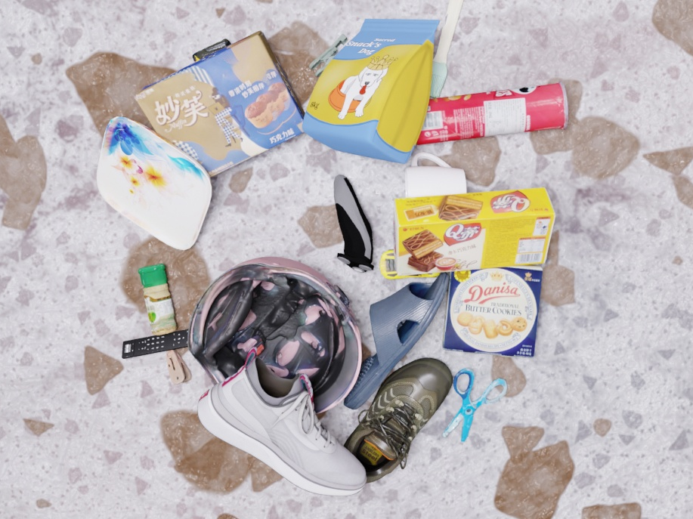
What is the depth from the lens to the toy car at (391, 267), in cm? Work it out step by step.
Edges: (383, 252), (434, 277)
Physical size across the view ~ 9.0 cm
Apparent size = sqrt((434 - 383)**2 + (277 - 252)**2) = 57 px
Focal length ~ 690 px
Depth = focal length * physical size / apparent size = 690 * 9.0 / 57 = 108.9 cm
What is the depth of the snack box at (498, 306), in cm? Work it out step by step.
Edges: (447, 311), (538, 311)
Physical size across the view ~ 14.3 cm
Apparent size = 538 - 447 = 91 px
Depth = focal length * physical size / apparent size = 690 * 14.3 / 91 = 108.4 cm
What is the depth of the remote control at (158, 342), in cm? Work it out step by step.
Edges: (122, 351), (188, 337)
Physical size across the view ~ 10.9 cm
Apparent size = sqrt((188 - 122)**2 + (351 - 337)**2) = 67 px
Depth = focal length * physical size / apparent size = 690 * 10.9 / 67 = 112.3 cm
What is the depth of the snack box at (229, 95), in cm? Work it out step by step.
Edges: (156, 132), (282, 68)
Physical size across the view ~ 21.4 cm
Apparent size = sqrt((282 - 156)**2 + (132 - 68)**2) = 141 px
Depth = focal length * physical size / apparent size = 690 * 21.4 / 141 = 104.7 cm
